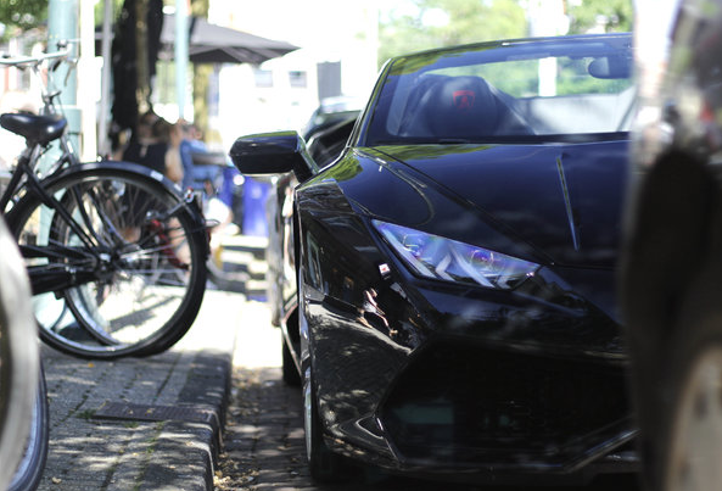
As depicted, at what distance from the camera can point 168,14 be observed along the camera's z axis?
17.8m

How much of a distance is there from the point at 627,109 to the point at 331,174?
55.6 inches

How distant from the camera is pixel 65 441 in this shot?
427 centimetres

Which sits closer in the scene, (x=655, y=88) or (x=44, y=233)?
(x=655, y=88)

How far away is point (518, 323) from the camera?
3.24 metres

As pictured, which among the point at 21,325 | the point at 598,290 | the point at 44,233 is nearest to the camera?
the point at 21,325

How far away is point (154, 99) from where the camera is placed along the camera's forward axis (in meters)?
17.2

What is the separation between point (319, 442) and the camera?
4.04 m

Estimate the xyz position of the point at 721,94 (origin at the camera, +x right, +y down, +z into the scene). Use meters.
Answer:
(0.54, -0.23, 1.84)

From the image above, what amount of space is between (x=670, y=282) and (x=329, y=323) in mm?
1808

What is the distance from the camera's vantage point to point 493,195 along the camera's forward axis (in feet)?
11.9

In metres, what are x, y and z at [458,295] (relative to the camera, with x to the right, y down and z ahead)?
(0.26, 0.14, 3.32)

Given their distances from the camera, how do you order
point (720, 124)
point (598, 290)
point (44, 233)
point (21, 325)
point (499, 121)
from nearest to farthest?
1. point (720, 124)
2. point (21, 325)
3. point (598, 290)
4. point (499, 121)
5. point (44, 233)

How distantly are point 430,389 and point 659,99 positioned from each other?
147 cm

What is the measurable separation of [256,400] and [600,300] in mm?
3224

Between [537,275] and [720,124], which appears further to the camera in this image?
[537,275]

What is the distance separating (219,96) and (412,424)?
1606 inches

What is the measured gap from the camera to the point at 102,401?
5021 millimetres

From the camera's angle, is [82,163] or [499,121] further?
[82,163]

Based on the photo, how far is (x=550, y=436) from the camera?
3.27m

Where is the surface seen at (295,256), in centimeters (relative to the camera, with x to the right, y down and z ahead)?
(-24, 4, 454)

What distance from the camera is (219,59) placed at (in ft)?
57.2

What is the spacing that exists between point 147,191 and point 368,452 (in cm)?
243
